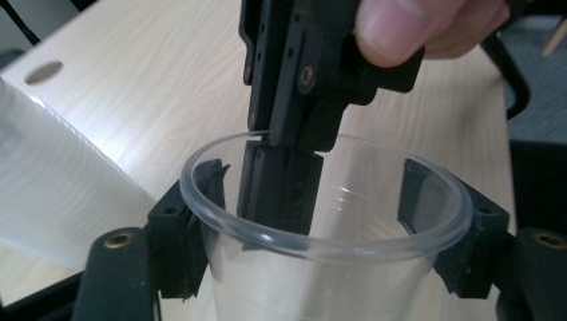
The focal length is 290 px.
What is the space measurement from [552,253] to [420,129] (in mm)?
162

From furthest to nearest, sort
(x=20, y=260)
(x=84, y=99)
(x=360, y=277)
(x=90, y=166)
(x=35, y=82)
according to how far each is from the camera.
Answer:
1. (x=35, y=82)
2. (x=84, y=99)
3. (x=20, y=260)
4. (x=90, y=166)
5. (x=360, y=277)

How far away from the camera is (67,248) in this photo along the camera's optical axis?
17.1 cm

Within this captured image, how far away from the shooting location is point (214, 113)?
0.265 meters

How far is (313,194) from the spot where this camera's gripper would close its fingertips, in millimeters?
28

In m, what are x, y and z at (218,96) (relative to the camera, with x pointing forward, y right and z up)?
(0.279, -0.063, 0.061)

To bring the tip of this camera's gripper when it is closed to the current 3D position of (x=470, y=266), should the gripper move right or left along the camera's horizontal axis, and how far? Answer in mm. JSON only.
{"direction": "right", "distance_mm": 38}

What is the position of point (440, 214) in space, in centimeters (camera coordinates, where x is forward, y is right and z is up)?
(8.5, 4.6, -1.6)

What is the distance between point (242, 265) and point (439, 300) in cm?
12.7

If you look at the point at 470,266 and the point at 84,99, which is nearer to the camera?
the point at 470,266

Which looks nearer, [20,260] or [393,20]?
[393,20]

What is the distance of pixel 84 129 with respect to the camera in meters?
0.289

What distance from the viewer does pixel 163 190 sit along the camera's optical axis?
222mm

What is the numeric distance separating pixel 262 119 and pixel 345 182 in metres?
0.055

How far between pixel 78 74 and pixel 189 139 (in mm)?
226

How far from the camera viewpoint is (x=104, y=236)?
67mm

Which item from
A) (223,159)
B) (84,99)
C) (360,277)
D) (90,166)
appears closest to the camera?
(360,277)

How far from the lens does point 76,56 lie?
1.287ft

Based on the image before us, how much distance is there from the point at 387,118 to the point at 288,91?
0.498 feet

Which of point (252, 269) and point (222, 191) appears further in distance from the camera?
point (222, 191)

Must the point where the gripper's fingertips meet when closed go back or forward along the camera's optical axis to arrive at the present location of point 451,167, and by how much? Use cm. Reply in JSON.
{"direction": "forward", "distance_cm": 7.5}

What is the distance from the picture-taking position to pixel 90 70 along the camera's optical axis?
361 millimetres

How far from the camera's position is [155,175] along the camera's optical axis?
234 millimetres

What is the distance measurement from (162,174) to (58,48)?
345 millimetres

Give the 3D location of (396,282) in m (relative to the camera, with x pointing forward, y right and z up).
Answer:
(0.066, 0.026, -0.028)

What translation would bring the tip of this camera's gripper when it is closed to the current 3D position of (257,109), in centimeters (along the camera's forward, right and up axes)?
(0.2, -2.0, 2.8)

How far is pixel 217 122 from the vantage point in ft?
0.845
